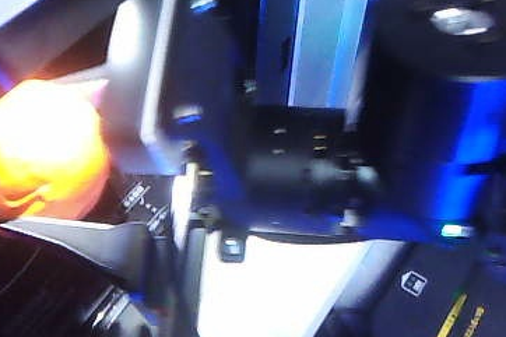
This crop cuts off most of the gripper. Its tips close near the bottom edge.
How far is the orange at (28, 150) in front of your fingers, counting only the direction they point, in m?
Still 0.174 metres.
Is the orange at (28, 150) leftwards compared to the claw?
yes
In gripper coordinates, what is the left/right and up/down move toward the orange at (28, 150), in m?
Shift 0.067 metres left and 0.090 metres down.
